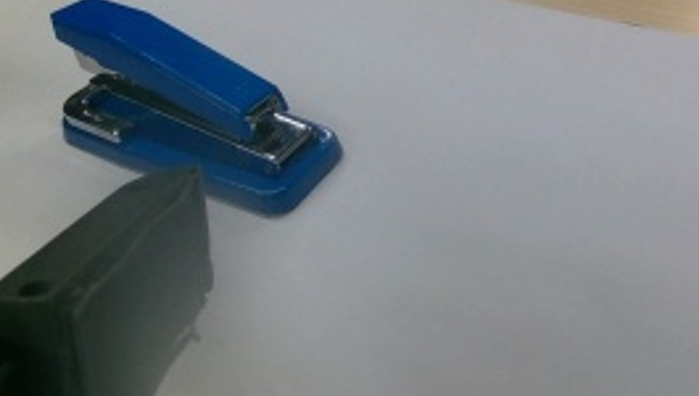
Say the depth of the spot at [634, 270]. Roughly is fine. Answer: The distance from the camera to the spot at [634, 270] is 7 inches.
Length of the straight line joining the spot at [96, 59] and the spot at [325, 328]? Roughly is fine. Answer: The spot at [325, 328] lies at a distance from the spot at [96, 59] of about 6 inches.
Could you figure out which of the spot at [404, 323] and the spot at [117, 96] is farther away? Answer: Of the spot at [404, 323] and the spot at [117, 96], the more remote from the camera is the spot at [117, 96].
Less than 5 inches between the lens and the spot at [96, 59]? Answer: No.
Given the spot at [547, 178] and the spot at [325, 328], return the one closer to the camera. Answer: Comparing how far the spot at [547, 178] and the spot at [325, 328] are from the camera, the nearer is the spot at [325, 328].
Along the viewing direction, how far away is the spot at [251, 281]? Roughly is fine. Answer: The spot at [251, 281] sits 8 inches from the camera.
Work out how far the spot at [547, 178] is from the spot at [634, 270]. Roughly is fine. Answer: The direct distance between the spot at [547, 178] and the spot at [634, 270] works out to 2 inches.
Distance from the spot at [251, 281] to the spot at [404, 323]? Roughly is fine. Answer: The direct distance between the spot at [404, 323] and the spot at [251, 281] works out to 2 inches.
